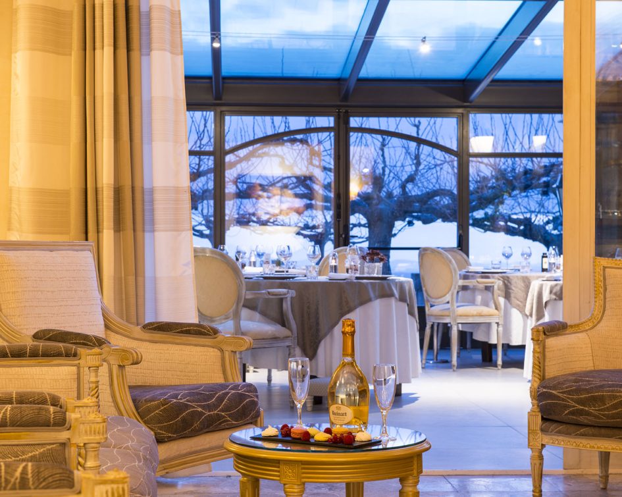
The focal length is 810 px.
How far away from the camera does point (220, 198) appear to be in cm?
859

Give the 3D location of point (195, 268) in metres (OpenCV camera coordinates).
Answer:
(-0.68, 0.12, 4.79)

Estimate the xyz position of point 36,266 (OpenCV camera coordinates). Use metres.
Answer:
(-0.98, 0.06, 2.89)

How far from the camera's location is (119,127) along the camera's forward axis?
11.7 ft

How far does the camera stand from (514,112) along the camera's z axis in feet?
29.1

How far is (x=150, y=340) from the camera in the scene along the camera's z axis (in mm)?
3035

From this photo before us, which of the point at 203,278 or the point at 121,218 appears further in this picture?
the point at 203,278

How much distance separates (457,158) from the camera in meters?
8.80

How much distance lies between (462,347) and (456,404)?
3.43 m

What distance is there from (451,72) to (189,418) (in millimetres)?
6685

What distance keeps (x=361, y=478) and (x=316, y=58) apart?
6.65 metres

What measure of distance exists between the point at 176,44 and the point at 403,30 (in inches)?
168

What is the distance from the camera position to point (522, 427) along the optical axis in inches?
173

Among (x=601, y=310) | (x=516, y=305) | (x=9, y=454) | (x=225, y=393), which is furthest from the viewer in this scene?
(x=516, y=305)

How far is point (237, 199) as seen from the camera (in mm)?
8656

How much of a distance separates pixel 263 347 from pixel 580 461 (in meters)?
1.97

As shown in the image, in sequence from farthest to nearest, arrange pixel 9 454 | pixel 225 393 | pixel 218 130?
1. pixel 218 130
2. pixel 225 393
3. pixel 9 454

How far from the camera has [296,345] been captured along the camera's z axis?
495 cm

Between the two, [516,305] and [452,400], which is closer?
[452,400]

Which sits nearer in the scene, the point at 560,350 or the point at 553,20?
the point at 560,350

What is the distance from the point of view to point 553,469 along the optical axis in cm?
353

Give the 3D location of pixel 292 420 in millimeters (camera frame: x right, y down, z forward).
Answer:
(-101, 945, 4430)

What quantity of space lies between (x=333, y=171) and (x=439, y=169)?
1158mm
